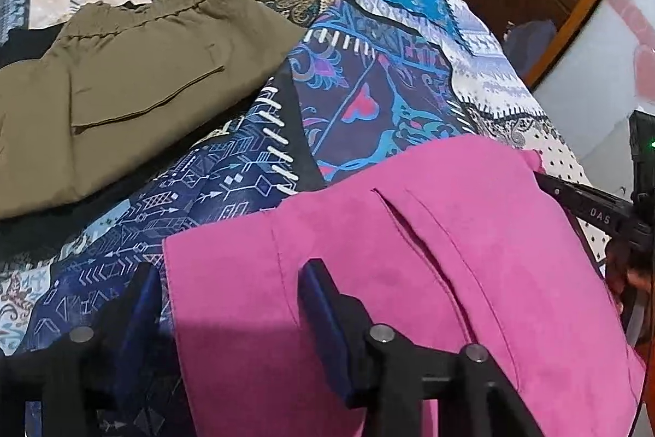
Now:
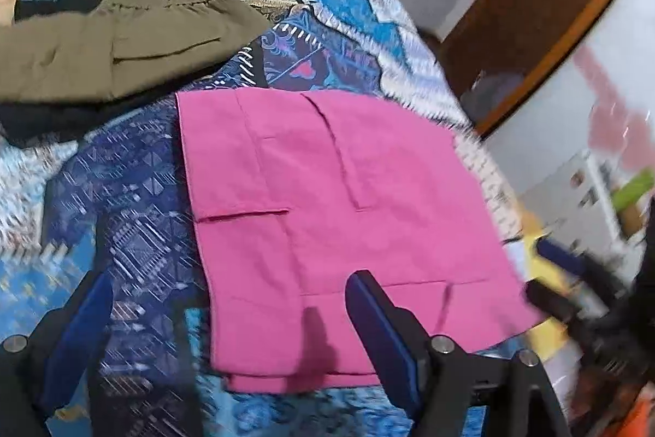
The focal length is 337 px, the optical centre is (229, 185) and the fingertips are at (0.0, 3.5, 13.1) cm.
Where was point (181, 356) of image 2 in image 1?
out of view
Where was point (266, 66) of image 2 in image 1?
[305, 116]
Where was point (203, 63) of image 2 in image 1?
[205, 113]
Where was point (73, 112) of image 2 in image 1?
[34, 223]
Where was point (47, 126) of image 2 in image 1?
[8, 248]
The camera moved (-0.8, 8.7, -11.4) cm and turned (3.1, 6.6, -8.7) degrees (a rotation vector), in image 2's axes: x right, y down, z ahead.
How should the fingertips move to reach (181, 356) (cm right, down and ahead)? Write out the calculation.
Same point in image 1: out of view, so can't triangulate
Depth: about 13.9 cm
Right of the camera: about -2.2 cm
Down from the camera: about 7.8 cm
From the fingertips = (right, down, depth) - fingertips = (-2.2, 7.8, 13.9) - (0.0, 3.5, 13.1) = (-2.2, 4.3, 0.8) cm
Between the fingers? no
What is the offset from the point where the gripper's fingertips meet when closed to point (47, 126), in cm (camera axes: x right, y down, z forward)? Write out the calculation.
Same point in image 1: (8, 248)
Lens distortion: too large to triangulate
Depth: about 29.1 cm
Right of the camera: about -17.7 cm
Down from the camera: about -5.7 cm
From the fingertips = (right, down, depth) - fingertips = (-17.7, -5.7, 29.1) - (0.0, 3.5, 13.1) = (-17.7, -9.2, 16.0) cm
Between the fingers? no
